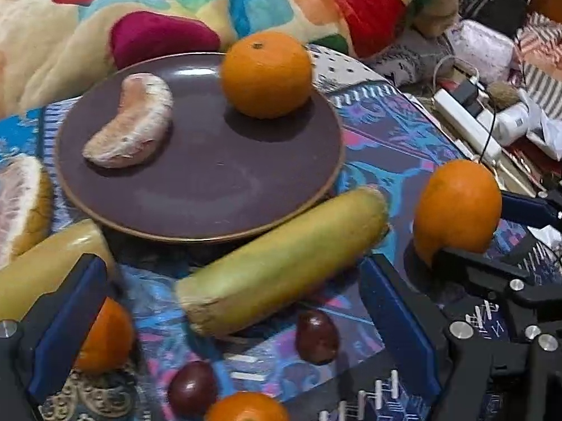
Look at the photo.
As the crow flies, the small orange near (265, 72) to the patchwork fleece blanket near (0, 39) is 42.8 cm.
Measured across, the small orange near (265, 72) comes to 6.3 cm.
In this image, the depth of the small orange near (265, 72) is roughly 21.6 cm.
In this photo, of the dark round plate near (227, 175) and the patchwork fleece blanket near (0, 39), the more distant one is the patchwork fleece blanket.
